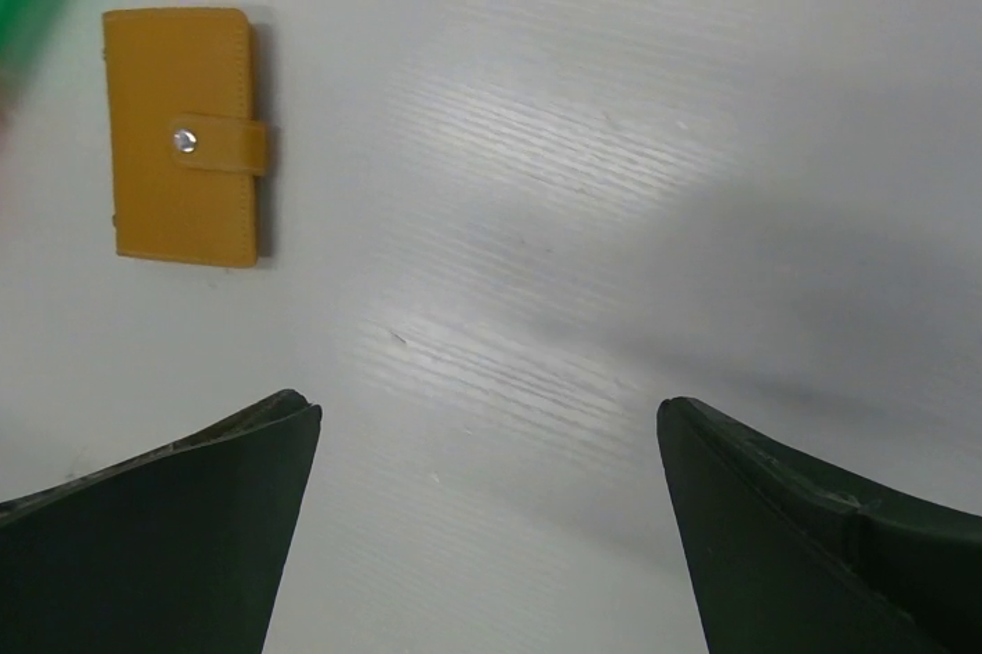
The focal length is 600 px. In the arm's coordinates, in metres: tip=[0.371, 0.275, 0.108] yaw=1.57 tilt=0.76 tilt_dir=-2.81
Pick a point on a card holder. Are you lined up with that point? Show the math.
Card holder: at (187, 130)
Spot straight below the gripper: (559, 339)
Gap right in the image ≈ -0.155 m
Gap up in the image ≈ 0.084 m
Image right, in the arm's axes = (cos(yaw), sin(yaw)) = (cos(1.57), sin(1.57)) = (0.001, 1.000)
Image up, in the arm's axes = (-sin(yaw), cos(yaw)) = (-1.000, 0.001)
Move = gap right · image right + gap up · image up = -0.155 · (0.001, 1.000) + 0.084 · (-1.000, 0.001) = (-0.084, -0.155) m
New position = tip + move = (0.371, 0.275) + (-0.084, -0.155) = (0.287, 0.120) m
Distance to move = √((-0.084)² + (-0.155)²) = 0.176 m
Lined up (within 0.02 m)? 0.176 ≥ 0.02, so no
